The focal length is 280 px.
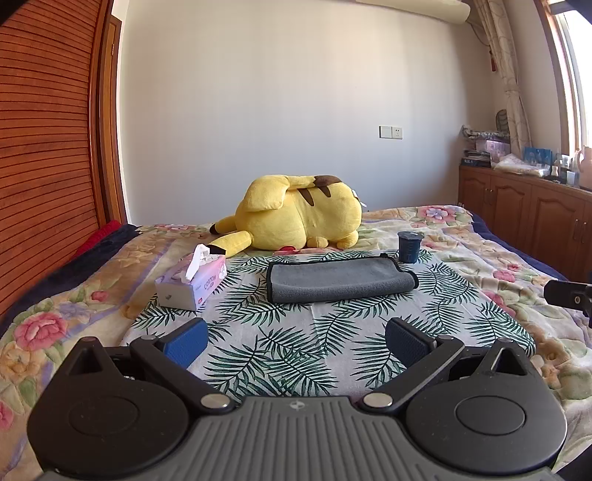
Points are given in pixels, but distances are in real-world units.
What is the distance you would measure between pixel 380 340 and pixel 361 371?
77 mm

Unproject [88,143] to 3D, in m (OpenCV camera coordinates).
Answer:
(-0.701, -0.376, 0.663)

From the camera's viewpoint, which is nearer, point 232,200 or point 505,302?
point 505,302

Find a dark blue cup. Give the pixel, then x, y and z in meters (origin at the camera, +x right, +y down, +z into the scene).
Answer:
(409, 248), at (0.262, -0.018, 0.616)

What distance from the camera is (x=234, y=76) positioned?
57.08 inches

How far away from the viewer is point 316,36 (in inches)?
54.11

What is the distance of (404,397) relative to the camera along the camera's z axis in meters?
0.060

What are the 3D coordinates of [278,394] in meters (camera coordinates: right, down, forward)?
(-0.022, 0.152, 0.275)

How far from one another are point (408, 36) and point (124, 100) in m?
2.052

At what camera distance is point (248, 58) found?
1.411m

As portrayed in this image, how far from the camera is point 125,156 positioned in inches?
61.74

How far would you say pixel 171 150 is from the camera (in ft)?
5.221

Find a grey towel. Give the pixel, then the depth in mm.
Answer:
(338,279), 536 mm

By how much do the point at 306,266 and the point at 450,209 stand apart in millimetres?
818

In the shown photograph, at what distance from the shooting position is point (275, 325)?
417 millimetres

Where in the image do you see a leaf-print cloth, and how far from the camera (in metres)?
(281, 351), 0.359 metres

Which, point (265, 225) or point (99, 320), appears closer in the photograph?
point (99, 320)

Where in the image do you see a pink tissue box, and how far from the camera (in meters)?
[196,281], 0.451 meters

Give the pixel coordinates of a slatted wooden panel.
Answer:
[44, 148]

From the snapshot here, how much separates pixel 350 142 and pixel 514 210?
3.637ft

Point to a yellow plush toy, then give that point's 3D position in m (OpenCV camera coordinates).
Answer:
(300, 216), at (0.005, -0.112, 0.779)

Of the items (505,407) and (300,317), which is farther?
(300,317)

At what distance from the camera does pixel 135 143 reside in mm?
1543
